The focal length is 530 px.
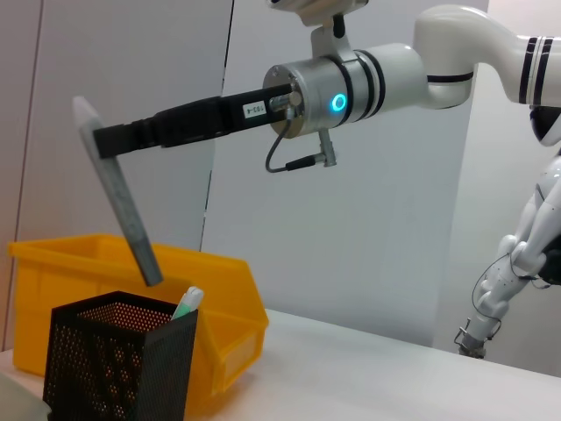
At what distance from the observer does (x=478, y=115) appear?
2310 mm

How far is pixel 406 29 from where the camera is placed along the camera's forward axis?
818mm

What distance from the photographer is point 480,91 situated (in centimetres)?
230.2

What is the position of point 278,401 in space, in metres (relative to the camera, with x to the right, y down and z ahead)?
(0.004, 0.182, 0.517)

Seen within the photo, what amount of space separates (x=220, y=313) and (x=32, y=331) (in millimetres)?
180

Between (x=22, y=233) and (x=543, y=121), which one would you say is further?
(x=543, y=121)

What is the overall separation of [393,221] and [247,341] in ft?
1.308

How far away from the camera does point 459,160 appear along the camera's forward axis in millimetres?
800

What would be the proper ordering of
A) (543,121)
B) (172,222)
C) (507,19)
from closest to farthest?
(172,222) < (543,121) < (507,19)

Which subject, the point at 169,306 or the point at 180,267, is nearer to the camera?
the point at 169,306

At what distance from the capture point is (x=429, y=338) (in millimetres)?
818

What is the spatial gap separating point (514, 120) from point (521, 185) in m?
0.276

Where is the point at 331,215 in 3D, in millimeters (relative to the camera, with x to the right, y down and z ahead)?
(92, 4, 854)

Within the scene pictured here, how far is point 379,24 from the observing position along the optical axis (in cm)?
82.8

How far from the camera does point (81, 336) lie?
34.2 centimetres

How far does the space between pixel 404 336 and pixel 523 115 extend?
176.4cm

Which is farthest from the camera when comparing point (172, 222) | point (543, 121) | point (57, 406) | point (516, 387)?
point (543, 121)

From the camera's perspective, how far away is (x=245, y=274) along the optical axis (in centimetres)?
56.2

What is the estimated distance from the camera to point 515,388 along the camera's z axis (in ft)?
2.119

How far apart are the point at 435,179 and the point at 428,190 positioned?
2.0cm

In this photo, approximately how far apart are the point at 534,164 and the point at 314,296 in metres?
1.760

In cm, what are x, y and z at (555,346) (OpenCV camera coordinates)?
(118.0, 56.1, 226.7)

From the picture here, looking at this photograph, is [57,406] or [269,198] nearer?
[57,406]
